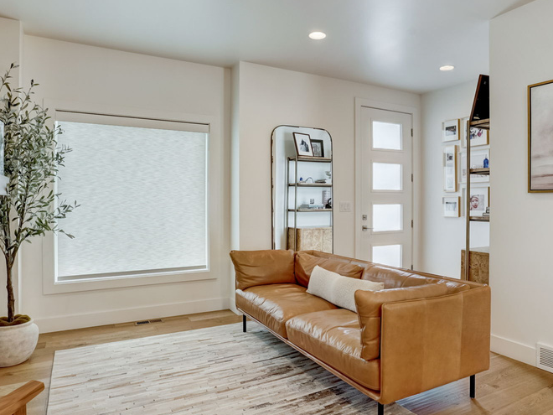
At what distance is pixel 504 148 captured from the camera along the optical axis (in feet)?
10.1

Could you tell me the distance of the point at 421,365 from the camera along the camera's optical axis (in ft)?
7.03

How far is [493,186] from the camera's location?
320 cm

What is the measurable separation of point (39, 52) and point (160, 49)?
3.39ft

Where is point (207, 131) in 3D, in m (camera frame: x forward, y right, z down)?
(4.48, -0.74, -0.83)

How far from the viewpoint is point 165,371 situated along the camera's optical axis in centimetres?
298

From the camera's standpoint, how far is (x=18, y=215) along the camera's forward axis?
11.6 feet

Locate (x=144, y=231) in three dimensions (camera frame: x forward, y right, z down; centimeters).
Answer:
(429, -134, 24)

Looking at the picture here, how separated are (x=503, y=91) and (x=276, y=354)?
2.72m

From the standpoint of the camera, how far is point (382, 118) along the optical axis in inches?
208

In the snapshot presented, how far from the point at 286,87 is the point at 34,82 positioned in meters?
2.43

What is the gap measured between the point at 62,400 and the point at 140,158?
234cm

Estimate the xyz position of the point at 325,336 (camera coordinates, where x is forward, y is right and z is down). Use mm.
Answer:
(2483, 301, 777)

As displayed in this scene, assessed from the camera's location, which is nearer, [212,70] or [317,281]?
[317,281]

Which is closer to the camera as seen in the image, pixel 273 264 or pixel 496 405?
pixel 496 405

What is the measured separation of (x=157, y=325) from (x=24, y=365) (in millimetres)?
1137

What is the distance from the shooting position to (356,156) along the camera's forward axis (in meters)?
5.06

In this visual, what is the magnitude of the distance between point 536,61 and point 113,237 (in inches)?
156

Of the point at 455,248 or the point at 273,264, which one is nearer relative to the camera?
the point at 273,264

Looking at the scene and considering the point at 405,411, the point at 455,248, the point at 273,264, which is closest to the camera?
the point at 405,411

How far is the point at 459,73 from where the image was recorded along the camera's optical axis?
179 inches

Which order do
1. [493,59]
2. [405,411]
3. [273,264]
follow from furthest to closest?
[273,264], [493,59], [405,411]

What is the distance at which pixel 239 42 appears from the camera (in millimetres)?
3785
